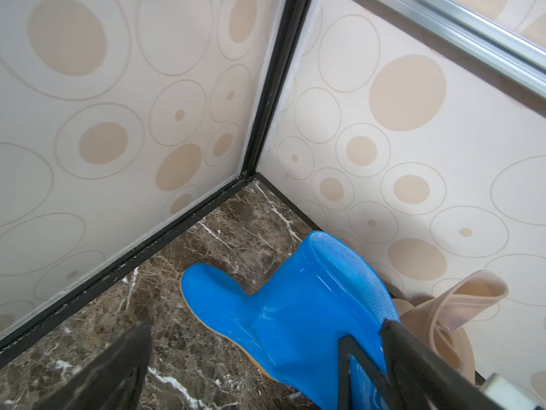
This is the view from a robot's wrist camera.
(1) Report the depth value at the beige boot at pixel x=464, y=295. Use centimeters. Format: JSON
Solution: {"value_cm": 26.9}
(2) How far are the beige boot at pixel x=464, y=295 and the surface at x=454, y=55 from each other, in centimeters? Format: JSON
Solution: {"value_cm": 28.7}
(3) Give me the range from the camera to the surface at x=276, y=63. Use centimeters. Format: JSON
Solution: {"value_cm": 43.1}
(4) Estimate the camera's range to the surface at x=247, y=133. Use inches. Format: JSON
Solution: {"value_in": 21.9}
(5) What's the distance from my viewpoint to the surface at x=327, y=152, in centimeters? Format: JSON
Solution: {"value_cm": 50.0}
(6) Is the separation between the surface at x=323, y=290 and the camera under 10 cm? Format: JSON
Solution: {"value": false}
